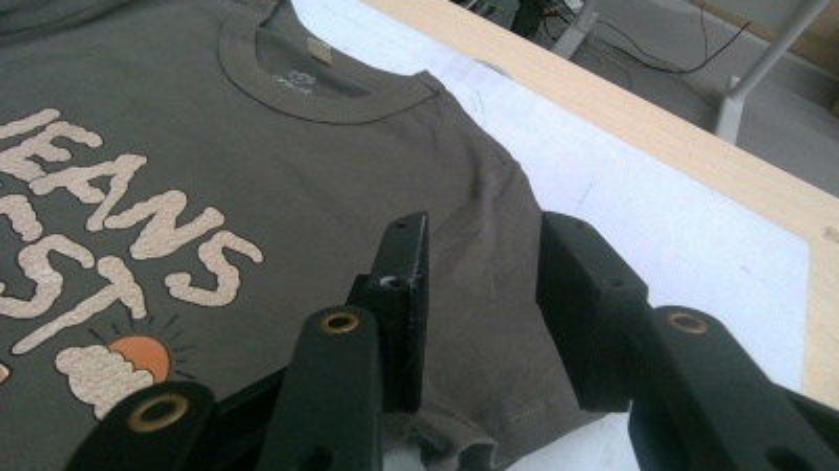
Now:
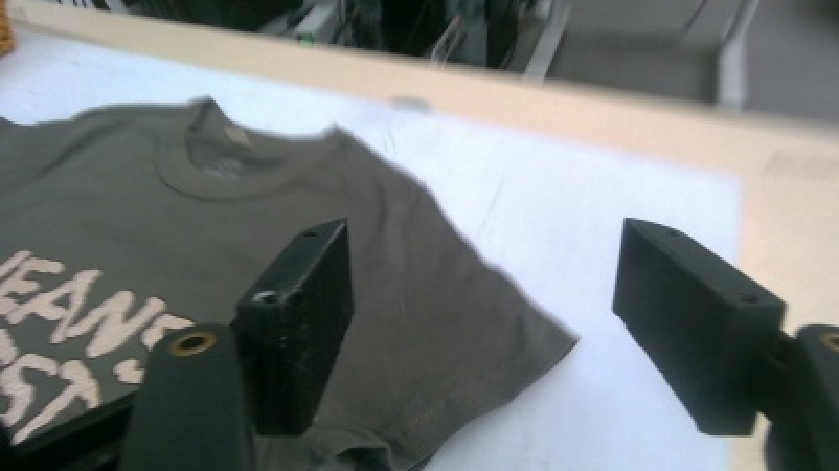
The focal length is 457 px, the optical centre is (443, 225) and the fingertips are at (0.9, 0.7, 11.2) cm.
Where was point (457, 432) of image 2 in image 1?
[557, 439]
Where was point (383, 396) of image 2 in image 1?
[478, 382]
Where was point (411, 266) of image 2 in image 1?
[501, 247]
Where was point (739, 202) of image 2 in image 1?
[808, 263]
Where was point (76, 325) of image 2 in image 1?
[118, 216]
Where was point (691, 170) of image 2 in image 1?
[768, 221]
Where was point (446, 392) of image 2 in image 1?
[545, 393]
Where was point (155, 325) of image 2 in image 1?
[214, 240]
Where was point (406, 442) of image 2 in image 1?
[504, 438]
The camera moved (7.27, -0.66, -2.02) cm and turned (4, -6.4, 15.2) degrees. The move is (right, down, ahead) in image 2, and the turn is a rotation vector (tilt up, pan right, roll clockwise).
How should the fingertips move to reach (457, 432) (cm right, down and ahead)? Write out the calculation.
Match in image 1: (557, 439)
Lens distortion: small
Without the rotation = (557, 439) rotated by (-4, 6.4, -15.2) degrees = (679, 441)
Parallax in x = 679 − 457 = 222 px
Pixels from centre = 679 − 443 = 236 px
Depth = (focal length × move right − pixels from centre × move ahead) / parallax = (457 × 7.27 − 236 × (-2.02)) / 222 = (3322.39 − (-476.72)) / 222 = 3799.11 / 222 = 17.1 cm
Right of the camera = (x − centre x) × depth / focal length = (457 − 443) × 17.1 / 457 = 0.5 cm
Down from the camera = (y − centre y) × depth / focal length = (432 − 225) × 17.1 / 457 = 7.7 cm
From the fingertips = (right, down, depth) − fingertips = (0.5, 7.7, 17.1) − (0.9, 0.7, 11.2) = (-0.4, 7.0, 5.9) cm
Is that point where the fingertips would close? no
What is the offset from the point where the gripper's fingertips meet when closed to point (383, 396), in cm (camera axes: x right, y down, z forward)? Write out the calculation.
Match in image 1: (478, 382)
Lens distortion: small
Without the rotation = (478, 382) rotated by (-4, 6.4, -15.2) degrees = (578, 399)
Parallax in x = 578 − 383 = 195 px
Pixels from centre = 578 − 443 = 135 px
Depth = (focal length × move right − pixels from centre × move ahead) / parallax = (457 × 7.27 − 135 × (-2.02)) / 195 = (3322.39 − (-272.7)) / 195 = 3595.09 / 195 = 18.4 cm
Right of the camera = (x − centre x) × depth / focal length = (383 − 443) × 18.4 / 457 = -2.4 cm
Down from the camera = (y − centre y) × depth / focal length = (396 − 225) × 18.4 / 457 = 6.9 cm
From the fingertips = (right, down, depth) − fingertips = (-2.4, 6.9, 18.4) − (0.9, 0.7, 11.2) = (-3.3, 6.2, 7.2) cm
Is that point where the fingertips would close? no
